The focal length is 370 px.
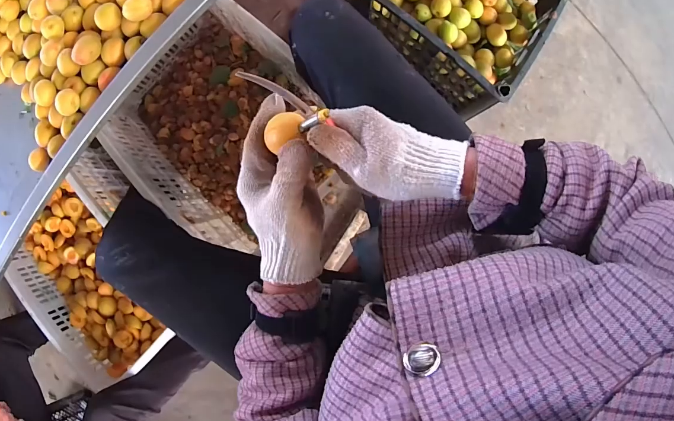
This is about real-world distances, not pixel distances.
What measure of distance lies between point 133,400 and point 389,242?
55.9 cm

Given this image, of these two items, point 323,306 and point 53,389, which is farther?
point 53,389

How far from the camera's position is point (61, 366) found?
85.5cm

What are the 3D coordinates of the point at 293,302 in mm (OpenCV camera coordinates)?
(-39, 89, 343)

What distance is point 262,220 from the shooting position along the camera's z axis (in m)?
0.319

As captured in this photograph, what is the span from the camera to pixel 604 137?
79.7cm

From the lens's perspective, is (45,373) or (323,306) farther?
(45,373)

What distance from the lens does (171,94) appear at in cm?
76.8

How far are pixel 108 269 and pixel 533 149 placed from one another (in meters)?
0.502

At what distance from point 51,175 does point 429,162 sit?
18.82 inches

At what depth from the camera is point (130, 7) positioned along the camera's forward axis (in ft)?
1.172

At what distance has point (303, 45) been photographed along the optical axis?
390 millimetres

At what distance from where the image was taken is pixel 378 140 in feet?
0.944

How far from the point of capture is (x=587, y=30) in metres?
0.756

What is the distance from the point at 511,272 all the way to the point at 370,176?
13.3 cm

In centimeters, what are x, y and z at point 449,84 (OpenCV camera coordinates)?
(24.2, -25.1, 70.1)

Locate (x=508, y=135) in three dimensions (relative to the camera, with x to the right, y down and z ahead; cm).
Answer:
(42.9, -16.6, 81.5)

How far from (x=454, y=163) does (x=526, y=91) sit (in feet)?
2.245

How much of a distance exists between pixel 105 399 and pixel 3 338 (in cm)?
30.5

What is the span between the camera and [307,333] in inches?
14.11
